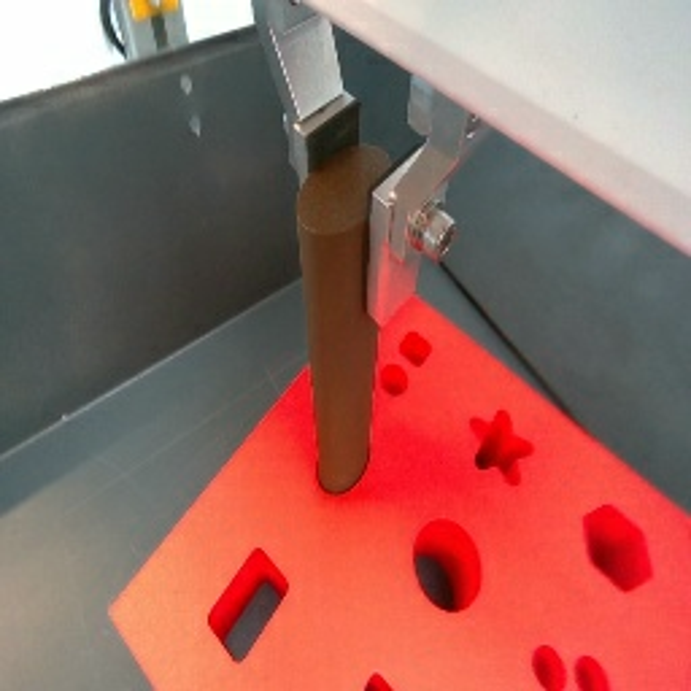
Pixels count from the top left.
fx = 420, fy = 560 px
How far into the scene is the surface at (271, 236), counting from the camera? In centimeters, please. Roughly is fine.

Approximately 34 centimeters.

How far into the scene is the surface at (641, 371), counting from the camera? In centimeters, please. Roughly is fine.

Approximately 29 centimeters.

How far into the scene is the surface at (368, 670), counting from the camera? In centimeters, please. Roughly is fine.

Approximately 19 centimeters.

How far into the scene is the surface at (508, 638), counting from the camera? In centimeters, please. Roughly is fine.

Approximately 20 centimeters.

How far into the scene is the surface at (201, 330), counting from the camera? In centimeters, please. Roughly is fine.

Approximately 33 centimeters.

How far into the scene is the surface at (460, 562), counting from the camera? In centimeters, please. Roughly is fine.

Approximately 24 centimeters.

